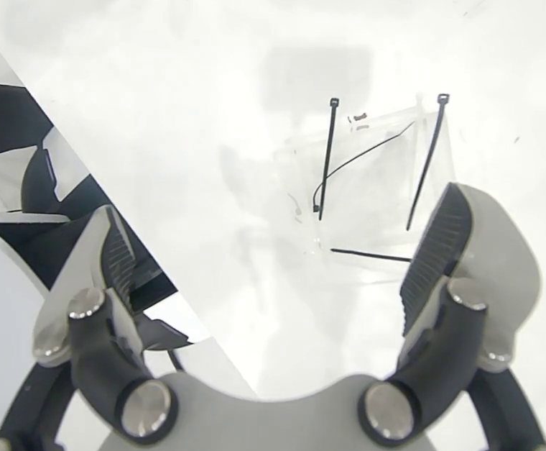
**Question:** How far off is the point at column 477, row 142 from whoever took this picture? Give it in inches.
**Answer:** 7.3 in

**Question:** What depth does the camera see the point at column 477, row 19 at? Give it in inches.
**Answer:** 6.3 in

**Question:** distance camera the point at column 258, row 138
Give it in inches.
**Answer:** 8.6 in

**Question:** How far is the point at column 312, row 338 located from the point at column 360, row 111? Give it in inches.
**Answer:** 7.0 in

**Question:** The point at column 312, row 338 farther than the point at column 519, row 51 by? Give it in inches.
**Answer:** 4.3 in

